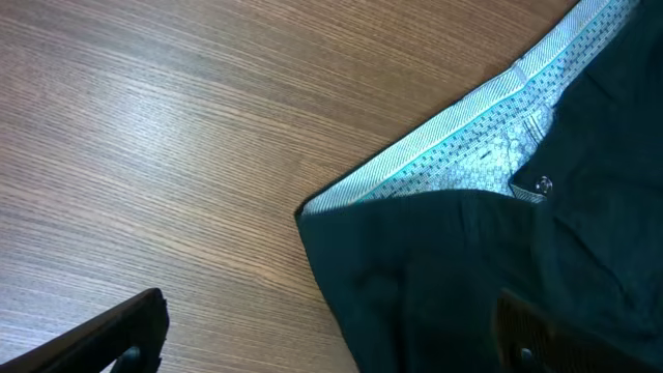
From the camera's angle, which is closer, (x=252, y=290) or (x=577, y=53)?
(x=252, y=290)

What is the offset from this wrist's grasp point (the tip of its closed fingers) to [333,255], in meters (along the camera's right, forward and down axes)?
(0.001, 0.160, 0.018)

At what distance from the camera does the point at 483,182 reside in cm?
27.5

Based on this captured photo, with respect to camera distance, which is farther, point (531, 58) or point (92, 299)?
point (531, 58)

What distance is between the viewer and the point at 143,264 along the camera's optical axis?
0.235 metres

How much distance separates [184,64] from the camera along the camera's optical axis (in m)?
0.235

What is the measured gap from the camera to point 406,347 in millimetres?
263

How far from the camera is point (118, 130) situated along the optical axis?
0.750 ft

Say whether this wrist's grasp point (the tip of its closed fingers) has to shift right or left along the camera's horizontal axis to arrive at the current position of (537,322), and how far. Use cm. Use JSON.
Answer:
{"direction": "right", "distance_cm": 4.7}

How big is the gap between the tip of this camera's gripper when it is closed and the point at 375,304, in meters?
0.177

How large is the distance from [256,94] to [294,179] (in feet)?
0.222

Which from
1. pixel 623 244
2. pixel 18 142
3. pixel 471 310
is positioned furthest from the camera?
pixel 623 244

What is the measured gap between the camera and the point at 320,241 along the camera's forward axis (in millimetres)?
254

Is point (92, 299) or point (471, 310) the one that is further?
point (471, 310)

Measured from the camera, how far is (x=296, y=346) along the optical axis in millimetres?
257

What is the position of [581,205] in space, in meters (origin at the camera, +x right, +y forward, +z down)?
(0.213, 0.285, 0.016)

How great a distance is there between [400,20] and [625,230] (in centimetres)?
26.7

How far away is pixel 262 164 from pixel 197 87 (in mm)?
70

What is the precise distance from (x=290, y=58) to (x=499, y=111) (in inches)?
6.85

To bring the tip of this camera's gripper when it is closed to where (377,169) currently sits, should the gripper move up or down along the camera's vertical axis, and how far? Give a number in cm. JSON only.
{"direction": "up", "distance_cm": 4.7}

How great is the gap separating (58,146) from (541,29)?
0.382 metres

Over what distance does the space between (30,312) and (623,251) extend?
464mm

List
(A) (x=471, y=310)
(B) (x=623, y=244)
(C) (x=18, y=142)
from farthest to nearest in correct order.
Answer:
(B) (x=623, y=244) → (A) (x=471, y=310) → (C) (x=18, y=142)

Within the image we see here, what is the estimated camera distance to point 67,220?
0.225m

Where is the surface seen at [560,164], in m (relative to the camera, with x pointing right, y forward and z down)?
(0.193, 0.282, -0.019)

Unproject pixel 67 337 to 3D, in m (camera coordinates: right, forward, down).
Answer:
(-0.053, 0.066, 0.030)

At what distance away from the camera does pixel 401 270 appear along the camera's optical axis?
0.866ft
